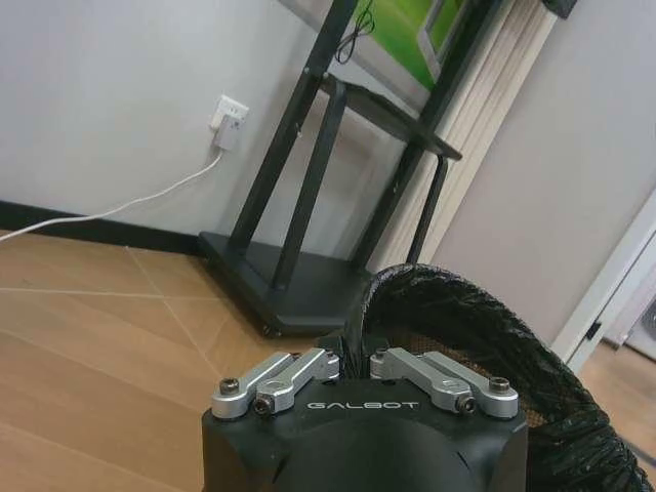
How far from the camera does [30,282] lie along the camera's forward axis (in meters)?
0.701

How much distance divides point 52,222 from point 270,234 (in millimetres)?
596

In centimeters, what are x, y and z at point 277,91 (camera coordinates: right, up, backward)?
(-13.9, 42.9, -107.7)

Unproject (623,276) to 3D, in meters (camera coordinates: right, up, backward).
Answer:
(1.007, -0.082, -1.373)

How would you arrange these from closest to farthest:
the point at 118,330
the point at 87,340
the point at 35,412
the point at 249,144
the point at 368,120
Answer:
the point at 35,412 → the point at 87,340 → the point at 118,330 → the point at 249,144 → the point at 368,120

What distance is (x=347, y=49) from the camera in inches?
45.56

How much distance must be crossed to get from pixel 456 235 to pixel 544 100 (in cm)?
62.3

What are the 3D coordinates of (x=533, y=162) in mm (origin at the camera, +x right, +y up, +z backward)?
(803, 354, -1583)

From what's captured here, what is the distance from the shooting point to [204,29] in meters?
0.885

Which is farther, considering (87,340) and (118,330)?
(118,330)

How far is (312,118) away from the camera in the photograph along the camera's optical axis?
119.3cm

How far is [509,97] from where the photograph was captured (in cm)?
158.0

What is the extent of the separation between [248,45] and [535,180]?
1188mm

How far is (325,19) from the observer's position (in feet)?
3.174

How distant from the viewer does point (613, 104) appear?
4.705 ft

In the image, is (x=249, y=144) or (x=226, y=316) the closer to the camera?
(x=226, y=316)

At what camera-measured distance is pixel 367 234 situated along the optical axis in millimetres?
1459

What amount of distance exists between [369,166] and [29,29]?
1014 millimetres

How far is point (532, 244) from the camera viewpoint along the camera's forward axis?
155.8cm

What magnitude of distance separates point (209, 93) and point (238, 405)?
0.956m

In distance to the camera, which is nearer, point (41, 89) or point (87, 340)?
point (87, 340)

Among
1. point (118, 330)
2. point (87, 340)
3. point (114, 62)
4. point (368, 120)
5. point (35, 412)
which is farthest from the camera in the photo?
point (368, 120)

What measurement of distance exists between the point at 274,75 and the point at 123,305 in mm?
675
